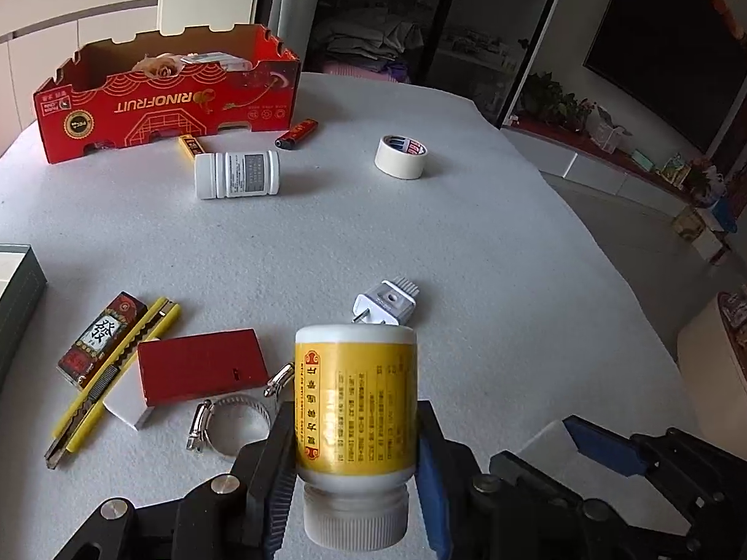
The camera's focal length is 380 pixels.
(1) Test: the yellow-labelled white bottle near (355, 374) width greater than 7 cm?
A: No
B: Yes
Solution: A: No
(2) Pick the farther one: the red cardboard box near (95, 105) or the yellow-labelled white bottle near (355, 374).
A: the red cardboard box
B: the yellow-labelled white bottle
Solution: A: the red cardboard box
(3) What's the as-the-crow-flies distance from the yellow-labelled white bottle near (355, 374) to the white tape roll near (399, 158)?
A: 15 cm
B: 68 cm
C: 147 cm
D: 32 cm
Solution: D: 32 cm
